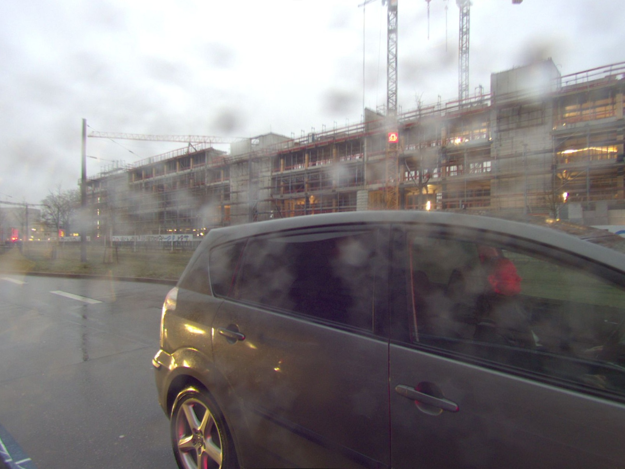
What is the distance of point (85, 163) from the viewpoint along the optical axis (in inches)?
1054

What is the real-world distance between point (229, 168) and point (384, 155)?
109ft

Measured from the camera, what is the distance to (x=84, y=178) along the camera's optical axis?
87.6 feet

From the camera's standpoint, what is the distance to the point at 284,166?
68395 mm

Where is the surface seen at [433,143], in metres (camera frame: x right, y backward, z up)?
(3.09, -10.09, 2.28)

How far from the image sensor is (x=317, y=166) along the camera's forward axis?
5917 cm

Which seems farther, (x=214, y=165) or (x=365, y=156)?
(x=214, y=165)

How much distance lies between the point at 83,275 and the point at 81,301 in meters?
5.79

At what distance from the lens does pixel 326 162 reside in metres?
58.2

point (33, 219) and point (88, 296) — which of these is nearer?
point (88, 296)

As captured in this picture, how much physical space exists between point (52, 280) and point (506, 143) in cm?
4266

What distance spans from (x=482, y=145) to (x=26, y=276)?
42.9 m

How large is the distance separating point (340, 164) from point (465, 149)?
17.5 m

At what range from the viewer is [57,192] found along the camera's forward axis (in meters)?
29.4

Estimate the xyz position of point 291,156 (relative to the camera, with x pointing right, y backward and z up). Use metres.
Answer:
(-3.49, -64.58, 12.47)

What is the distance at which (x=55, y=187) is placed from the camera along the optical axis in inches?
1172

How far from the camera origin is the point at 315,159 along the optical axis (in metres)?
65.8

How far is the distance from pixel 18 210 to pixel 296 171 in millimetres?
36958

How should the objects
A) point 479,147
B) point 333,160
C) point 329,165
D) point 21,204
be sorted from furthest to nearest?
point 329,165, point 333,160, point 479,147, point 21,204

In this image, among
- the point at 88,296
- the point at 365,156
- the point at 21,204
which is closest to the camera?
the point at 88,296

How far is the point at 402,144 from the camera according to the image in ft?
35.2

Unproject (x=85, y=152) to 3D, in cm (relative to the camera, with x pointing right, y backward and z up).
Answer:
(-1592, -2681, 558)

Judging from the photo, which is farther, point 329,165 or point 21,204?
point 329,165
